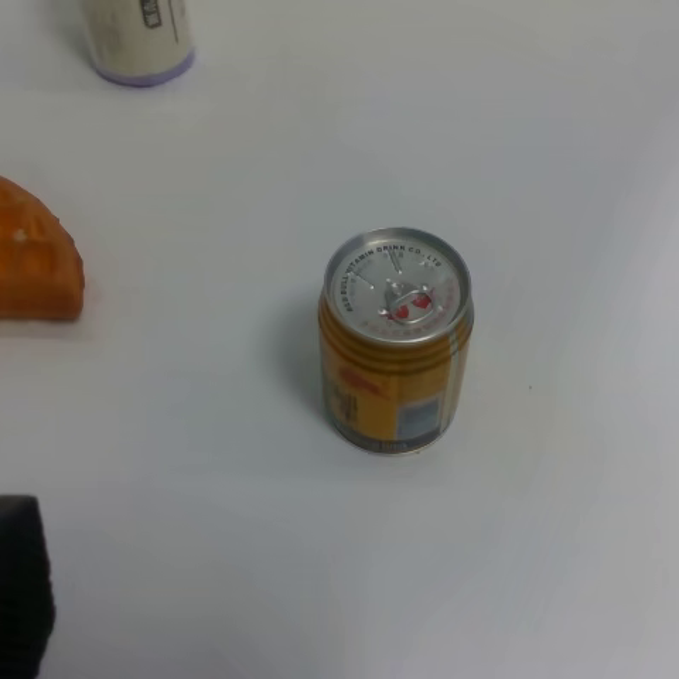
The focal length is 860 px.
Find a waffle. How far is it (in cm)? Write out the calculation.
Location: (9, 260)
Edge pixels: (11, 183), (11, 317)
Size in the image = 317 - 183 = 134 px
Physical size: about 6.6 cm
Distance from the camera = focal length * physical size / size in the image = 860 * 6.6 / 134 = 42.4 cm
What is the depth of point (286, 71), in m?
0.562
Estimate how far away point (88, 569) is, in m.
0.359
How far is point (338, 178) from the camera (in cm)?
50.5
